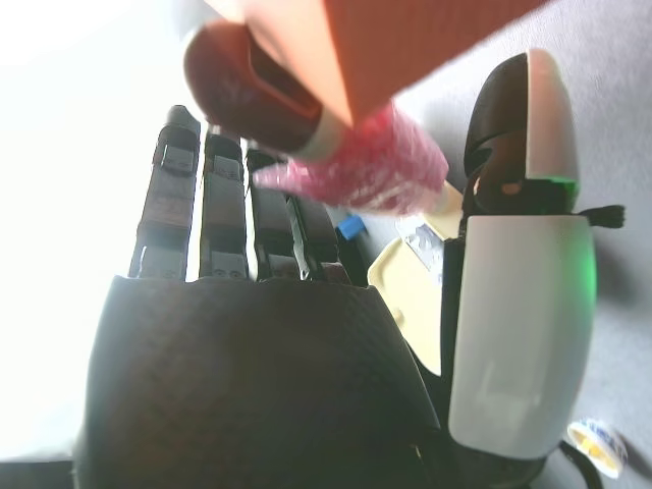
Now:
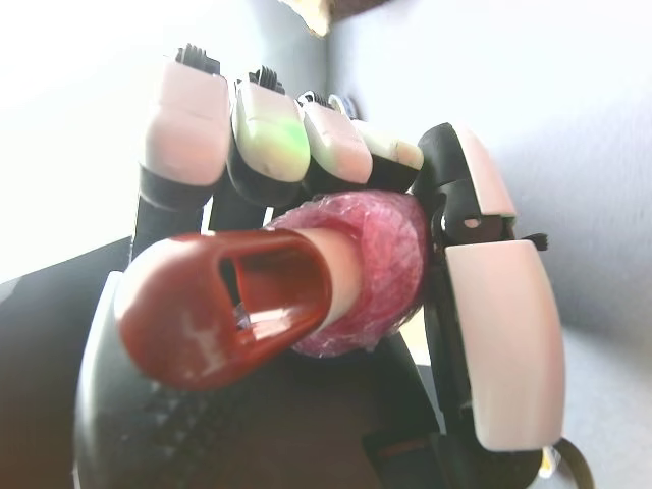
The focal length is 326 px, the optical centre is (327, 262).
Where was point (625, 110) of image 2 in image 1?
[477, 87]
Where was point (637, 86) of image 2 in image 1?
[472, 66]
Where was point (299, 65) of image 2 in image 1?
hidden
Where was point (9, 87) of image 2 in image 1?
[95, 220]
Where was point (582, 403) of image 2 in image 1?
[611, 376]
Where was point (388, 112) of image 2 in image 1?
hidden
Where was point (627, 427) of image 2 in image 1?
out of view
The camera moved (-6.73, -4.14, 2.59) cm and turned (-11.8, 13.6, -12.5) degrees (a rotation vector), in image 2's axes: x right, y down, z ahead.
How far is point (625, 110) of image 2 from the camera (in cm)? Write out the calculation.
Same point in image 1: (477, 87)
Lens distortion: too large to triangulate
Depth ≈ 12.9 cm
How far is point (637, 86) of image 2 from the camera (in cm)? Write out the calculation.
Same point in image 1: (472, 66)
Lens distortion: too large to triangulate
Depth ≈ 12.2 cm
